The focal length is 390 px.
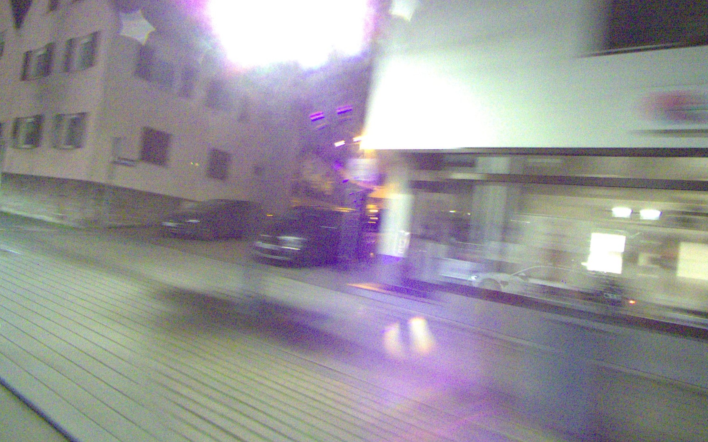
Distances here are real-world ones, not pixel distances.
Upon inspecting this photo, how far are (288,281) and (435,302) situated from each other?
3218 millimetres

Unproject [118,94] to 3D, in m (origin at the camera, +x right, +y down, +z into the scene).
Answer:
(-8.42, -4.36, 14.12)

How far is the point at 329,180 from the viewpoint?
96.5ft

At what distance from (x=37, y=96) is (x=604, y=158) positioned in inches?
807

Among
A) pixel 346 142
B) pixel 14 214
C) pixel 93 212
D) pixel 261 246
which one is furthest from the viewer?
pixel 346 142

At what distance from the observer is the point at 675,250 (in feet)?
17.4

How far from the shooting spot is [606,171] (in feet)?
21.8

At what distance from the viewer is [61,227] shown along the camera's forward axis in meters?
13.8

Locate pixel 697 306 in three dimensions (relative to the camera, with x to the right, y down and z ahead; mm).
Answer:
(4693, 1127, 5158)

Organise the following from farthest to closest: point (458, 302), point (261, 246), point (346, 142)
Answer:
point (346, 142) → point (458, 302) → point (261, 246)

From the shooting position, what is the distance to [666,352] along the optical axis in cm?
510

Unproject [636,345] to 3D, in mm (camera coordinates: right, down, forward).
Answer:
(3934, 1662, 5260)

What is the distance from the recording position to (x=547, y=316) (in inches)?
232

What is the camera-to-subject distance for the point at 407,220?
893cm

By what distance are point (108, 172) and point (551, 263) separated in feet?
47.6

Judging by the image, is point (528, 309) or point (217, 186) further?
point (217, 186)

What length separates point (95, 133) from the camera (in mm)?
13700

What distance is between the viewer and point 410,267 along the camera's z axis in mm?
8436

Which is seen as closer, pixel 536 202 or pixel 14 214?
pixel 536 202

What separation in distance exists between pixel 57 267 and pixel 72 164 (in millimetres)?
8867

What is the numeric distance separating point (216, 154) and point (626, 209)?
15700mm

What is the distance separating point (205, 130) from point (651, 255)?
16.6 meters

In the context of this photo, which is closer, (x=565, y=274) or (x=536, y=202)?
(x=565, y=274)
